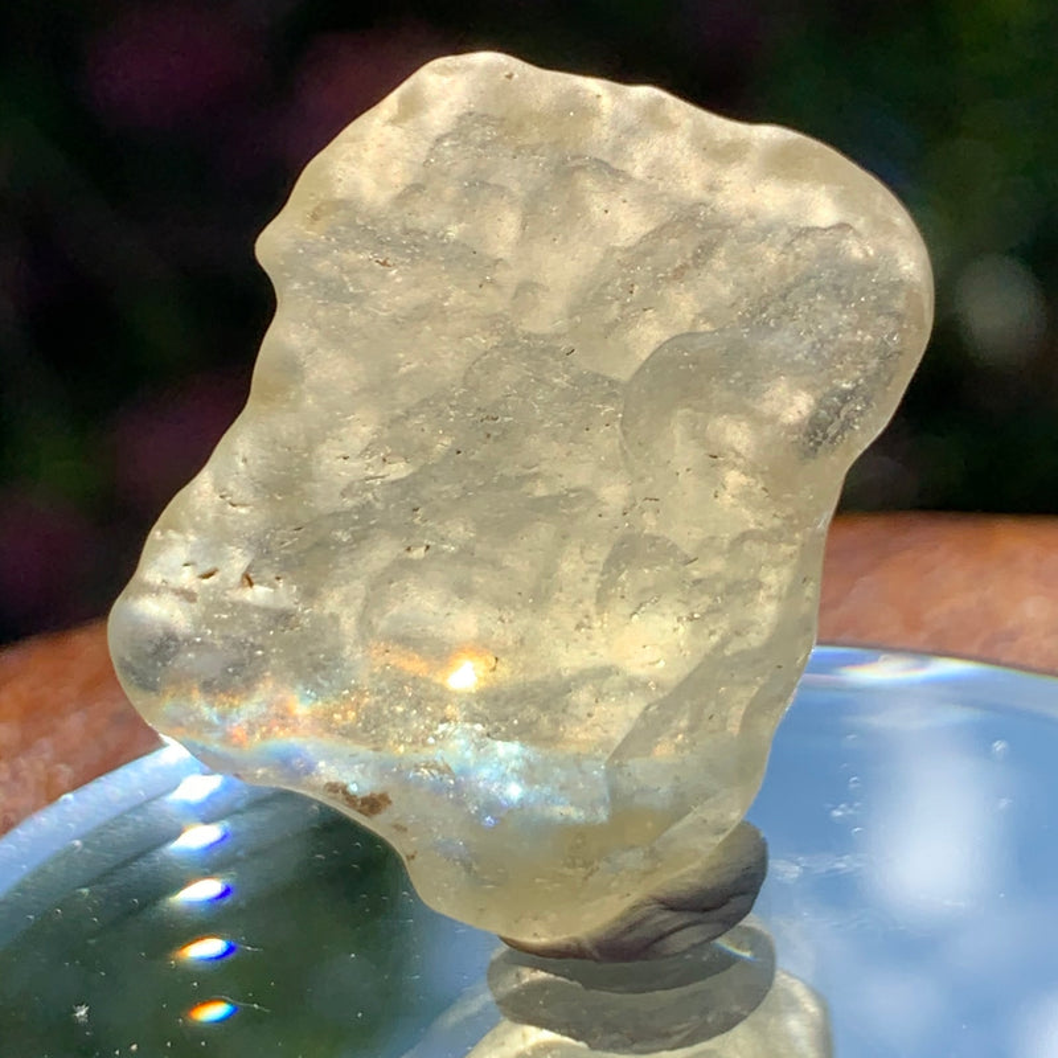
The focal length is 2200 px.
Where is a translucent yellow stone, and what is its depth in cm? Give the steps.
Location: (533, 484)
Endpoints: (374, 828), (698, 114)
Apparent span = sqrt((698 - 374)**2 + (828 - 114)**2) = 784 px
Actual span ~ 2.5 cm
Depth = focal length * actual span / apparent span = 2200 * 2.5 / 784 = 7.0 cm
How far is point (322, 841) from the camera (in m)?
0.086
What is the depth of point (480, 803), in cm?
7.1
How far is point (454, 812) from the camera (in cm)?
7.1
